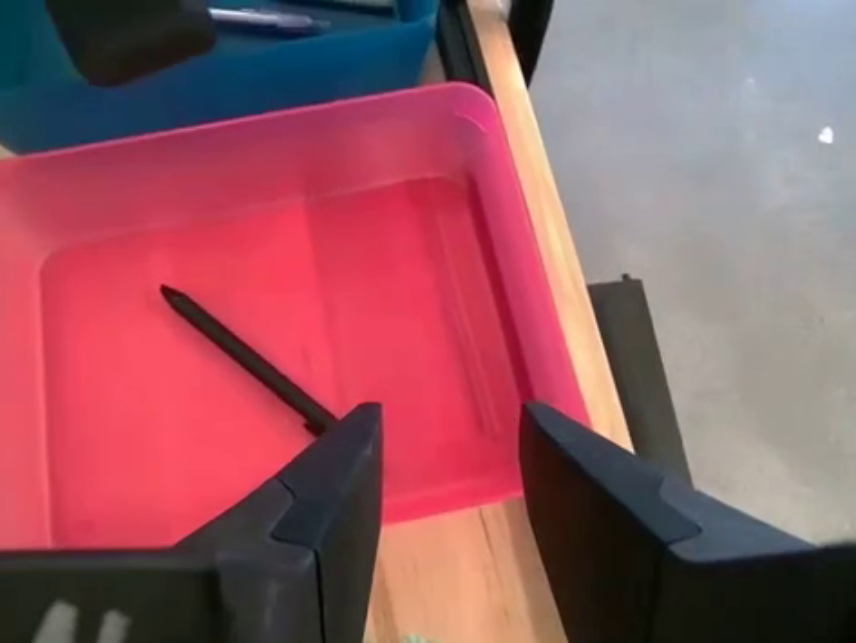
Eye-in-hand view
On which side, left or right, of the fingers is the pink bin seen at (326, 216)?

Left.

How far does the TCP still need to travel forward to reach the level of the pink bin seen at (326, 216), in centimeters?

23.5 cm.

